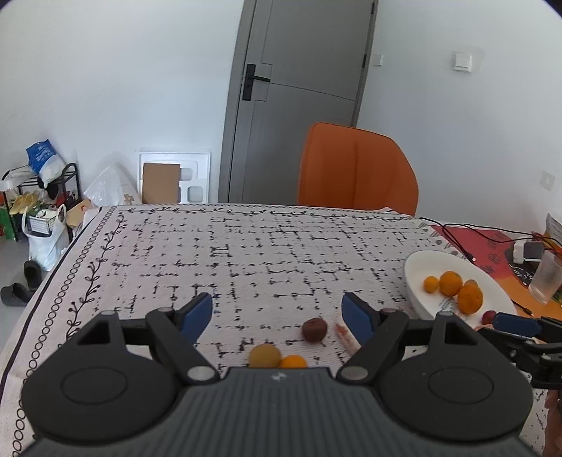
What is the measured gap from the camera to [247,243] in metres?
0.37

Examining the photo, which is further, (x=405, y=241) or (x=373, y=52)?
(x=373, y=52)

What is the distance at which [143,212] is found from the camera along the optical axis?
0.41 meters

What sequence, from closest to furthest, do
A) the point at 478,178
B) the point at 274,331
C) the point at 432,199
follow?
the point at 274,331 < the point at 478,178 < the point at 432,199

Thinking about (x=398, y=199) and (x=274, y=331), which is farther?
(x=398, y=199)

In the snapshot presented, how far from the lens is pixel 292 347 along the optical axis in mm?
231

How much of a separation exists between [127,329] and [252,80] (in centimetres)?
160.7

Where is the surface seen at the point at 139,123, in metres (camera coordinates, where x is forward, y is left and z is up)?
(1.332, 0.854, 0.679)

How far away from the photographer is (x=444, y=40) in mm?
806

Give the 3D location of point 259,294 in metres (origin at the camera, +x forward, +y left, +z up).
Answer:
(0.282, 0.021, -0.066)

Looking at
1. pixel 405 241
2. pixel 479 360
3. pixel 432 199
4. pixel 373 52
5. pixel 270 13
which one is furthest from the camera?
pixel 373 52

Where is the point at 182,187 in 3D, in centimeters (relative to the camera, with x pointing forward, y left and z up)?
(158.2, 61.5, 29.9)

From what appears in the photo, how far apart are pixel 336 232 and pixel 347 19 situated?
1.68 meters

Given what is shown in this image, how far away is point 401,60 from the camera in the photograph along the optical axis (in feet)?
3.74

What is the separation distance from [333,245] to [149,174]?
1427 millimetres

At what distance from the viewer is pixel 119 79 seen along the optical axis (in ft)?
3.78

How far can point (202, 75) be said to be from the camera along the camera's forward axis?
1290 millimetres

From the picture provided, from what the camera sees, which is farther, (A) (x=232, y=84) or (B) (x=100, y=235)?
(A) (x=232, y=84)

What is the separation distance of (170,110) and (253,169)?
659mm

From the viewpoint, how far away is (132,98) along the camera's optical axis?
124.3cm

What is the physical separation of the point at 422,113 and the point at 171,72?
1.41 metres

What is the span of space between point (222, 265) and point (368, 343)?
0.27 meters

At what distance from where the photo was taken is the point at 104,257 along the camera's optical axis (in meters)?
0.29
